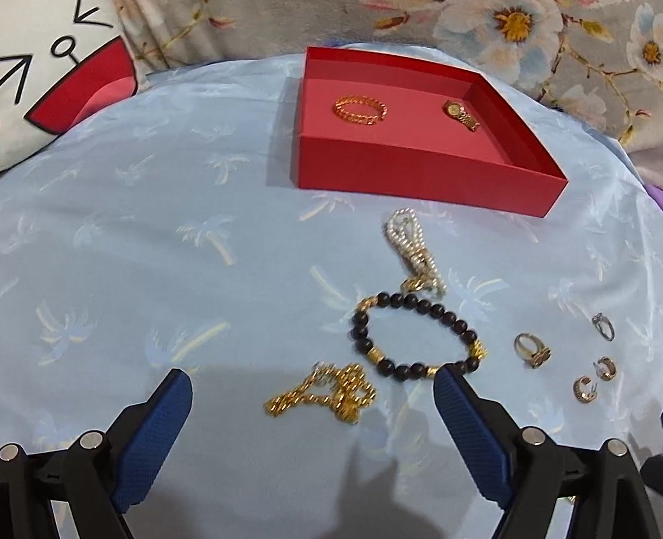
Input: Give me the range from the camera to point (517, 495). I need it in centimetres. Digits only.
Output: 4.9
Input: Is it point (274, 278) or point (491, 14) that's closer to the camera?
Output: point (274, 278)
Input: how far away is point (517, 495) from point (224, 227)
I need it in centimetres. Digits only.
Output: 21.1
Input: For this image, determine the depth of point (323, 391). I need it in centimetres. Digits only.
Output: 14.3
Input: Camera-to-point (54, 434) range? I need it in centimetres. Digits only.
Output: 10.2
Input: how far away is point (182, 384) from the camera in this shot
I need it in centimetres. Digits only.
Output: 9.8
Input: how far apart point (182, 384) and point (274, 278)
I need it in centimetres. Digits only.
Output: 9.7
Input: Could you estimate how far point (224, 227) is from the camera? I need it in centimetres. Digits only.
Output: 21.3
